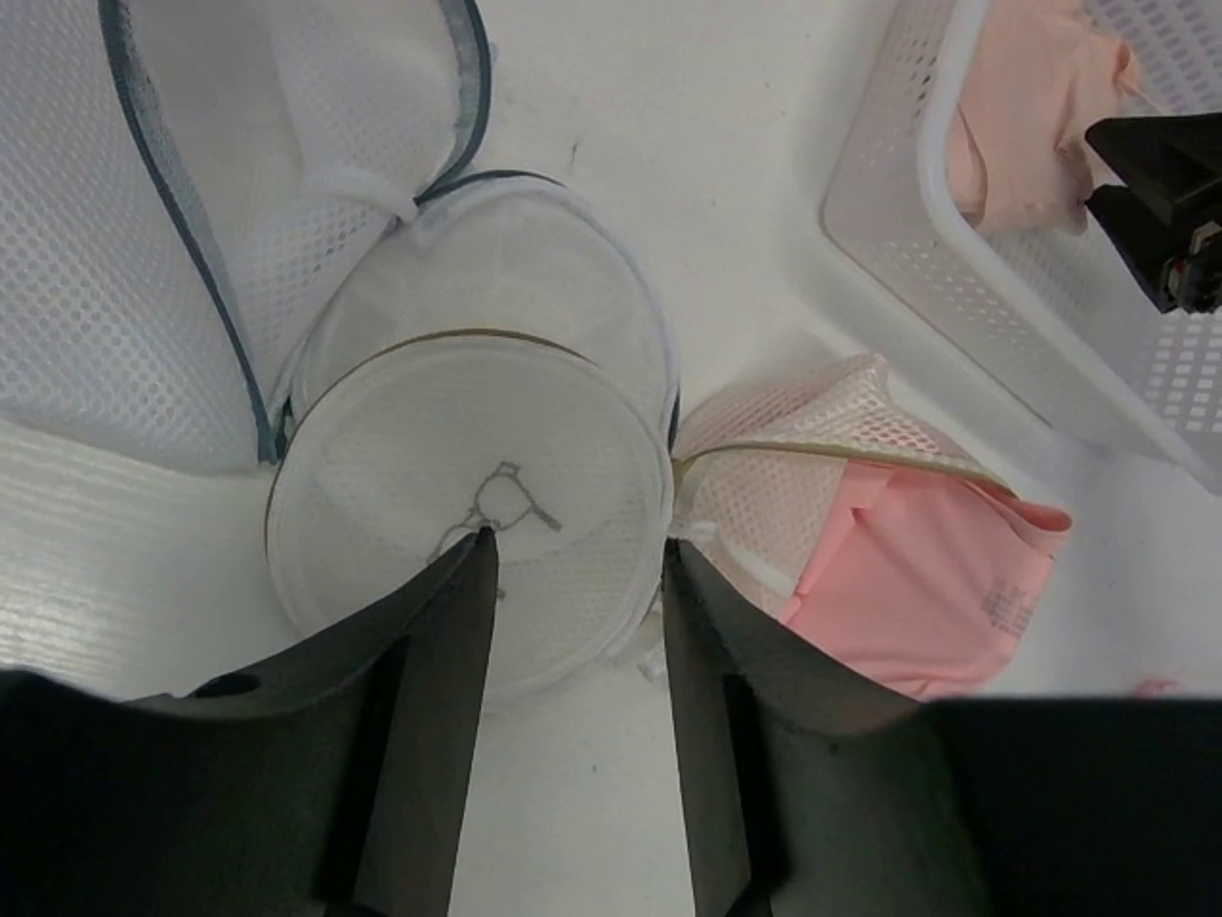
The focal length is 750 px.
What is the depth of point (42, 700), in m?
0.036
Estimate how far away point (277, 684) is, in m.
0.074
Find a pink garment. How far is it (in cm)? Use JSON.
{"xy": [923, 581], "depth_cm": 34.0}
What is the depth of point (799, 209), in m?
0.410
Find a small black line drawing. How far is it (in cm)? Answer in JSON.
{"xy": [541, 514], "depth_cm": 32.0}
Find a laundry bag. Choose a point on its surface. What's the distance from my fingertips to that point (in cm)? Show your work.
Where the fingertips would meet: pixel (578, 552), depth ≈ 14.9 cm
Laundry bag: pixel (837, 511), depth ≈ 35.3 cm
Forward = object depth − fingertip depth = 35.3 − 14.9 = 20.4 cm
Right of the fingertips ≈ 11.4 cm
Down from the fingertips ≈ 0.5 cm
Total distance = √(forward² + right² + down²) = √(20.4² + 11.4² + 0.5²) = 23.4 cm
